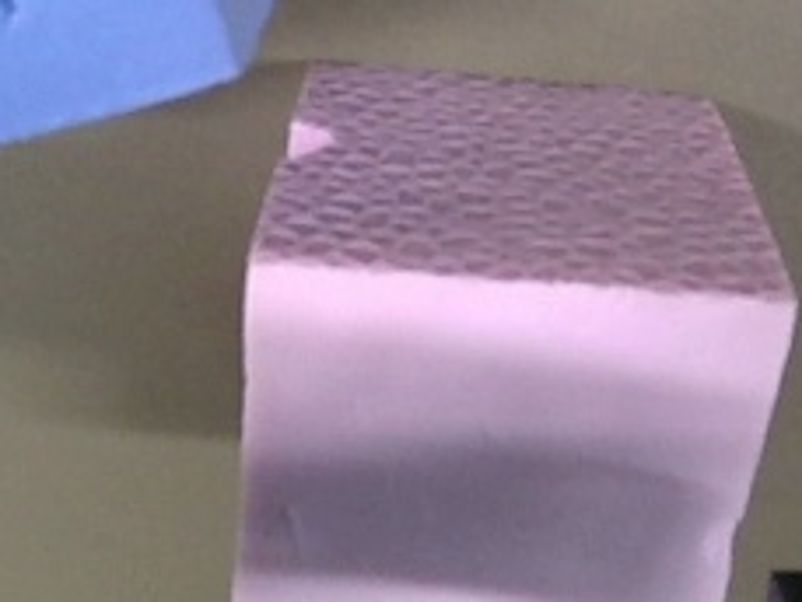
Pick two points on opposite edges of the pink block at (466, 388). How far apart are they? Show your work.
Real size ≈ 5.9 cm
Edges: (244, 370), (771, 413)
Apparent size = √((771 − 244)² + (413 − 370)²) = 529 px
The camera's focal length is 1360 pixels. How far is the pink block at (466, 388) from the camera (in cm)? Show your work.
Depth = focal length × real size ÷ apparent size = 1360 × 5.9 ÷ 529 = 15.2 cm
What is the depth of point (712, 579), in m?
0.161
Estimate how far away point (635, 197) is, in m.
0.167
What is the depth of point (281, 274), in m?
0.146
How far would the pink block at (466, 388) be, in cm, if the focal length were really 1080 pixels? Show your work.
Depth = focal length × real size ÷ apparent size = 1080 × 5.9 ÷ 529 = 12.0 cm
